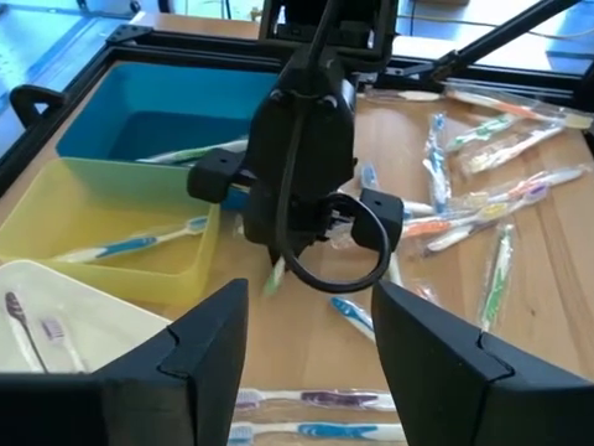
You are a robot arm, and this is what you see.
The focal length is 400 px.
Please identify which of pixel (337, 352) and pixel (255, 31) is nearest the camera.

Pixel (337, 352).

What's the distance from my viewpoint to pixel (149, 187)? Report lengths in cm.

41.9 cm.

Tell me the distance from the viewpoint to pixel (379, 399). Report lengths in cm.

32.6 cm.

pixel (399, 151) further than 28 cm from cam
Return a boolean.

True

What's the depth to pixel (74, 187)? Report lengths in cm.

42.4 cm.

